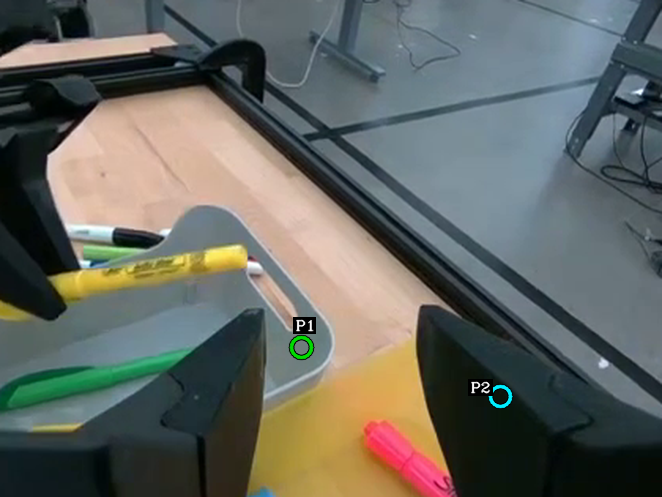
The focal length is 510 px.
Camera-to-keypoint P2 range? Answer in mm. The depth is 73 mm.
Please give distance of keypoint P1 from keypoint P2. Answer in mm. approx 207 mm
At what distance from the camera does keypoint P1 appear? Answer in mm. It's 274 mm away.
